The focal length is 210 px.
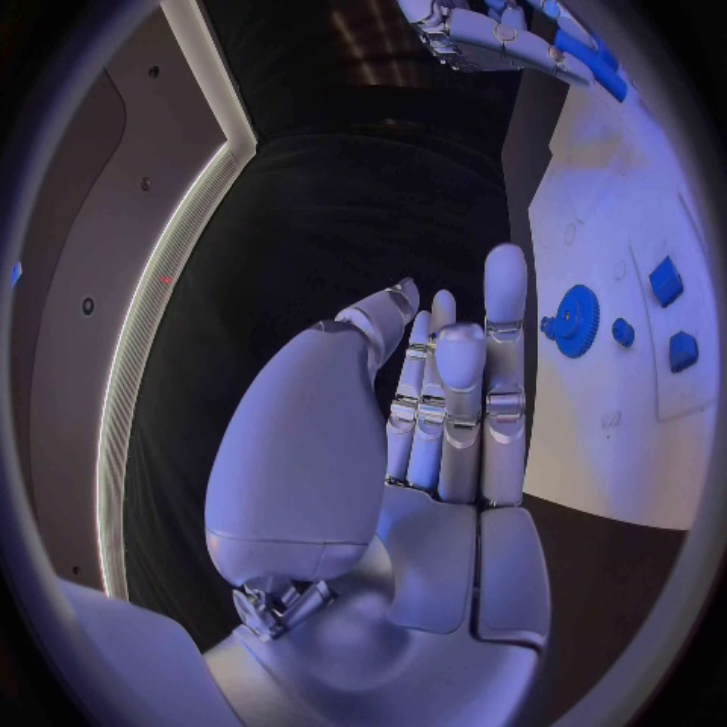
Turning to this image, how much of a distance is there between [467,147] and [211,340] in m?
1.457

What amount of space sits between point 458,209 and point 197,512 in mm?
1435

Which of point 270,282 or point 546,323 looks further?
point 270,282

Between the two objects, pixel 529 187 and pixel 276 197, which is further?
pixel 276 197

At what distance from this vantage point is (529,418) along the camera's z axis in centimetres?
22.2

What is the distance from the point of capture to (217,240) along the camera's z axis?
2.976 ft

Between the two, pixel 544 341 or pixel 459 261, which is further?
pixel 459 261

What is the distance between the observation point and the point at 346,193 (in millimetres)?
799

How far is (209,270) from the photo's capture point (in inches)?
33.50

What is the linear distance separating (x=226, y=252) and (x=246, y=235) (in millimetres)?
129

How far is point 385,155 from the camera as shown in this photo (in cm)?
82.7

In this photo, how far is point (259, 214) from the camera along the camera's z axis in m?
0.881

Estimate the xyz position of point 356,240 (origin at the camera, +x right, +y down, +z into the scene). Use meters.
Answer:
(-0.037, -0.379, 0.728)

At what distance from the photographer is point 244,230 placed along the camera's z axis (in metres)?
0.871

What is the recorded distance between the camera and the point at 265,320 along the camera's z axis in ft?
2.341

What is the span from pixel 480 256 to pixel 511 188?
0.958ft

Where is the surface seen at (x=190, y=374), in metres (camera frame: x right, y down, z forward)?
(-0.787, 0.036, 0.718)
